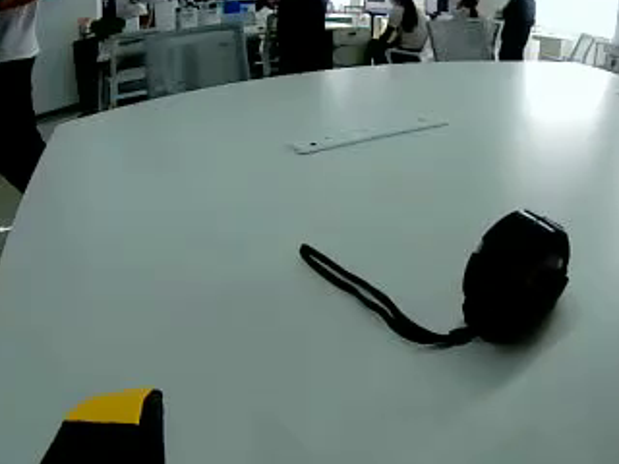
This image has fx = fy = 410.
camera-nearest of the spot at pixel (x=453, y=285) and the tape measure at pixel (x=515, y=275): The tape measure at pixel (x=515, y=275).
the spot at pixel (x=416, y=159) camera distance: 56.9 centimeters.
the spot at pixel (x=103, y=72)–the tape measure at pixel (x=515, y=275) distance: 331.8 centimeters.
